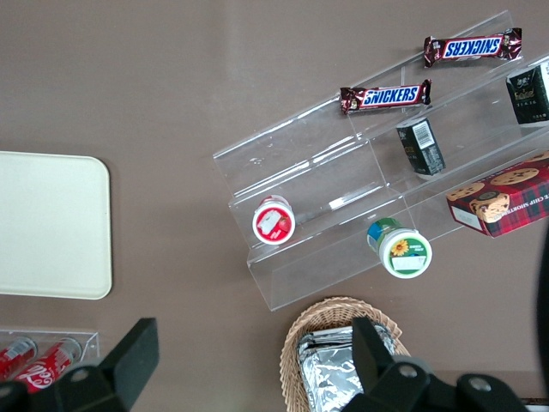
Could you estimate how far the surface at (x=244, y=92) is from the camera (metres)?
0.551 m

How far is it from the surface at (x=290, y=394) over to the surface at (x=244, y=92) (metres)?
0.527 m

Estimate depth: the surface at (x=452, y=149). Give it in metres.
0.558 m

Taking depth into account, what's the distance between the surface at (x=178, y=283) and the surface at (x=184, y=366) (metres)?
0.163 m

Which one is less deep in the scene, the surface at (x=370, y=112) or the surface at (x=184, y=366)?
the surface at (x=370, y=112)

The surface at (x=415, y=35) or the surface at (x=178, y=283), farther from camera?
the surface at (x=178, y=283)

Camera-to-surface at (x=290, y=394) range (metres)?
0.606 m

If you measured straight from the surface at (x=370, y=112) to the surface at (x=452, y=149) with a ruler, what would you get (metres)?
0.150 m

